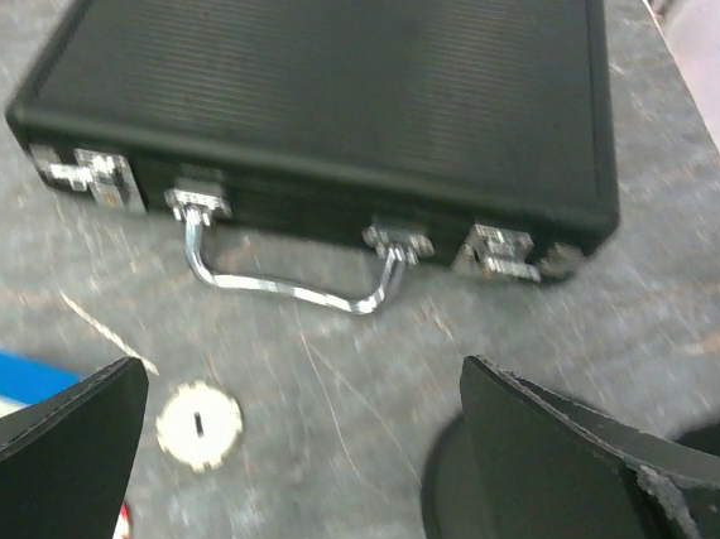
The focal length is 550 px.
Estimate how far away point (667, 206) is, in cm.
32.9
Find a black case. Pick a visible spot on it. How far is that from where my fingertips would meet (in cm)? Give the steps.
Where the fingertips would meet: pixel (303, 367), depth ≈ 14.9 cm
Black case: pixel (412, 112), depth ≈ 26.7 cm
Ahead = object depth − fingertip depth = 26.7 − 14.9 = 11.8 cm
Right of the fingertips ≈ 5.2 cm
Down from the fingertips ≈ -11.1 cm
Straight-line distance = √(ahead² + right² + down²) = √(11.8² + 5.2² + (-11.1)²) = 17.0 cm
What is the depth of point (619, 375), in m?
0.279
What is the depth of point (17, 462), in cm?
8.4
